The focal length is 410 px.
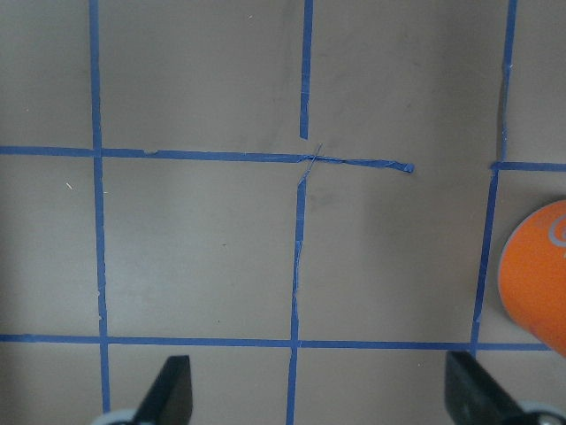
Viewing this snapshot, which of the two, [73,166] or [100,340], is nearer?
[73,166]

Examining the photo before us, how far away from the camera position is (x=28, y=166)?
0.485m

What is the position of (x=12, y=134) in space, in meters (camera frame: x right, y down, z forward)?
(-0.318, -0.094, 0.479)

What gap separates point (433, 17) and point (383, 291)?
33.4 centimetres

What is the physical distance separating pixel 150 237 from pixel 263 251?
0.455ft

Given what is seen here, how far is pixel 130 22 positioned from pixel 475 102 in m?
0.412

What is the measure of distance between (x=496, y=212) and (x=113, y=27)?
50.6 centimetres

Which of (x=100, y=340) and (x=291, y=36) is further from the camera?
(x=100, y=340)

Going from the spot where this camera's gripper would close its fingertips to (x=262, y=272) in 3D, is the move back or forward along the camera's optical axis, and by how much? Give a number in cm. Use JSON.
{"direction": "forward", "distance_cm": 35.5}

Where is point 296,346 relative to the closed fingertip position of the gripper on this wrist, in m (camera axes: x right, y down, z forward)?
(0.004, 0.114, 0.372)

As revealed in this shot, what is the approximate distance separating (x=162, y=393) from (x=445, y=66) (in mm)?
483

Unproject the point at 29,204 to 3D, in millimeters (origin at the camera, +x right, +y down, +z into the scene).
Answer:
(-307, -12, 493)

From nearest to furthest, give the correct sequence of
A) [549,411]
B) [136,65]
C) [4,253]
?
1. [136,65]
2. [4,253]
3. [549,411]

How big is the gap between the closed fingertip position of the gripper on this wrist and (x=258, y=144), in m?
0.360

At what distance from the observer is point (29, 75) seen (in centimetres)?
46.9

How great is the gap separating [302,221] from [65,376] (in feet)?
1.209

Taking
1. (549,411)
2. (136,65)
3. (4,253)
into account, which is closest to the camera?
(136,65)

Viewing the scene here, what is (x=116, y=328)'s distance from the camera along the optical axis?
0.522 m

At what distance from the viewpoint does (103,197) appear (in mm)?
494

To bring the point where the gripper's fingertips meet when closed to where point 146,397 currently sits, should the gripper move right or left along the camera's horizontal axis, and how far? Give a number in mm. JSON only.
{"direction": "left", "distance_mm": 51}

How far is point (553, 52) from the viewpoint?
48.3cm

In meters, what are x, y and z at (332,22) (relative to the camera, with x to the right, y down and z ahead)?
(0.056, -0.219, 0.470)

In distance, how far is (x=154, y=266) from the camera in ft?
1.672

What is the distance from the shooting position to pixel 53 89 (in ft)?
1.549

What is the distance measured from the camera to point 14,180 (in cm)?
48.8

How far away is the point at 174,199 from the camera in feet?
1.630

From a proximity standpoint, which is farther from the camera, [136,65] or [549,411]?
[549,411]
